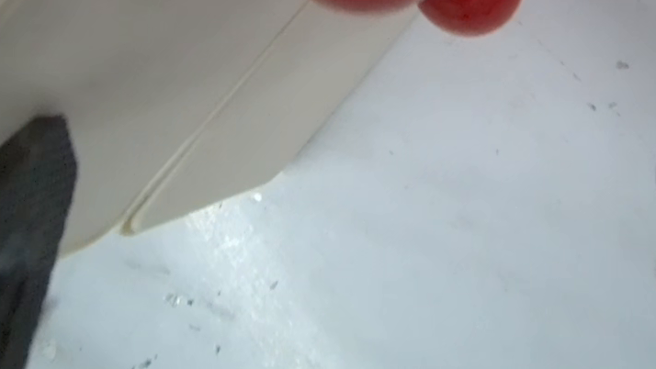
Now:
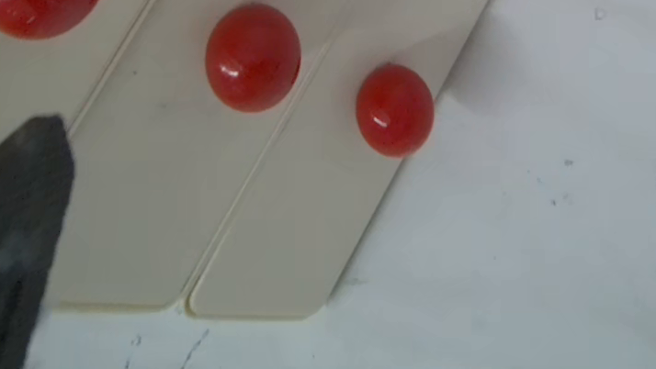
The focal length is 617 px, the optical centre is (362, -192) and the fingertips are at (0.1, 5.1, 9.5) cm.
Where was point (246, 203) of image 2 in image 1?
[241, 87]
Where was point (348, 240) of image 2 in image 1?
[331, 100]
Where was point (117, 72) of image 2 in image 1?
out of view
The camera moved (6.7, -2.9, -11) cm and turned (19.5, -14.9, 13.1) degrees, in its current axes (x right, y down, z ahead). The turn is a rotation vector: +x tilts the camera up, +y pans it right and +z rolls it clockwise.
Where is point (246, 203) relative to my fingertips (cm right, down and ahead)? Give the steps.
Same point in image 1: (241, 87)
Lens distortion: small
Corrected for the turn = (241, 87) rotated by (-19.5, 14.9, -13.1) degrees = (505, 405)
Disparity in x = 505 - 246 = 259 px
Pixels from centre = 505 - 362 = 143 px
Depth = (focal length · move right - pixels from centre · move ahead) / disparity = (617 · 6.7 - 143 · (-11)) / 259 = (4133.9 - (-1573)) / 259 = 5706.9 / 259 = 22.0 cm
Right of the camera ≈ -4.1 cm
Down from the camera ≈ 13.2 cm
Offset = (right, down, depth) - fingertips = (-4.1, 13.2, 22.0) - (0.1, 5.1, 9.5) = (-4.2, 8.1, 12.5) cm
Between the fingers? no
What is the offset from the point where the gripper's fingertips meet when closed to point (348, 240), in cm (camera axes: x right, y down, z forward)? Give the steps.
Same point in image 1: (331, 100)
Lens distortion: small
Corrected for the turn = (331, 100) rotated by (-19.5, 14.9, -13.1) degrees = (628, 420)
Disparity in x = 628 - 348 = 280 px
Pixels from centre = 628 - 362 = 266 px
Depth = (focal length · move right - pixels from centre · move ahead) / disparity = (617 · 6.7 - 266 · (-11)) / 280 = (4133.9 - (-2926)) / 280 = 7059.9 / 280 = 25.2 cm
Right of the camera ≈ -0.6 cm
Down from the camera ≈ 16.5 cm
Offset = (right, down, depth) - fingertips = (-0.6, 16.5, 25.2) - (0.1, 5.1, 9.5) = (-0.7, 11.4, 15.7) cm
Between the fingers? no
